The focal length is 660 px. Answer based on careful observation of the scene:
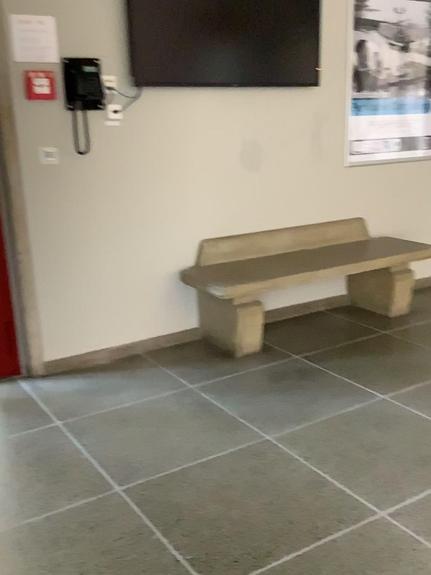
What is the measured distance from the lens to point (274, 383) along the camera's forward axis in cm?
334

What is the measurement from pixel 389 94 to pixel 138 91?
1874 mm

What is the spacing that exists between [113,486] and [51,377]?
4.02ft

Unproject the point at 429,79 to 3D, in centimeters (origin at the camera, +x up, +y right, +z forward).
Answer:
(147, 151, 465)

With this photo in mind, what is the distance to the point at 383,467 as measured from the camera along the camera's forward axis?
2.52 meters

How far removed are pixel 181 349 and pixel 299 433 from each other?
119 cm

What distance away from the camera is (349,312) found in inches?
173

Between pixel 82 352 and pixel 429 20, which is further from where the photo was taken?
pixel 429 20

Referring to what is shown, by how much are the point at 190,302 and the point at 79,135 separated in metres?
1.18

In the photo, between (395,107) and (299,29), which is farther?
(395,107)

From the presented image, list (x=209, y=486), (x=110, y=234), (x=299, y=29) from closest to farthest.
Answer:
1. (x=209, y=486)
2. (x=110, y=234)
3. (x=299, y=29)

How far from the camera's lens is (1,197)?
3.37m

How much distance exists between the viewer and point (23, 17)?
3224 millimetres

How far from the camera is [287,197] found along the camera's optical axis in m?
4.27

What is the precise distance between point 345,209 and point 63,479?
9.17ft

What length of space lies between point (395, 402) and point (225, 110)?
1.95 meters

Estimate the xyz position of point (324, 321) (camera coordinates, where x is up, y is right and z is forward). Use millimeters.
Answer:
(-217, 696, 4215)

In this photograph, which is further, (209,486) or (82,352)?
(82,352)

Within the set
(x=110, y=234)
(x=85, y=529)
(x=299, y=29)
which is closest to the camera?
(x=85, y=529)

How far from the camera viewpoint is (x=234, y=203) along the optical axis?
4.08 meters

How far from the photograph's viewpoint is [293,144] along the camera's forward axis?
4.21m

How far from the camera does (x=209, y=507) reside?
7.60 feet

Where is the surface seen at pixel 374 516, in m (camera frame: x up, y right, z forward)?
(-0.78, 0.54, 2.21)
